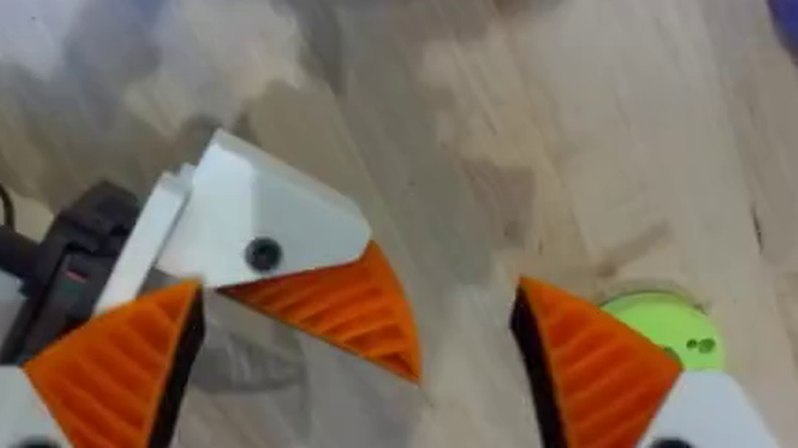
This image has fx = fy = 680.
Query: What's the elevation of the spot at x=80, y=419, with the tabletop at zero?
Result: Approx. 27.3 centimeters
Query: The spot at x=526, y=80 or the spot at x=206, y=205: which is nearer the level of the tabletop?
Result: The spot at x=526, y=80
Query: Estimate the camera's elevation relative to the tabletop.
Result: Approx. 36.1 centimeters
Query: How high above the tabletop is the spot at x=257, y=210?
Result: Approx. 17.9 centimeters
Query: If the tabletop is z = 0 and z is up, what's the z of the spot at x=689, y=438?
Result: Approx. 28.4 centimeters
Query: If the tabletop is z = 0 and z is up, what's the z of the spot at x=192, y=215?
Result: Approx. 18.1 centimeters
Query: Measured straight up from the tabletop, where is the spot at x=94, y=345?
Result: Approx. 25.4 centimeters
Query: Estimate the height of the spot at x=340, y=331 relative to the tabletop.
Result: Approx. 17.0 centimeters
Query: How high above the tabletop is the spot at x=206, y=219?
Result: Approx. 18.0 centimeters
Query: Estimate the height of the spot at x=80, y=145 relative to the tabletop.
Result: Approx. 0.0 centimeters
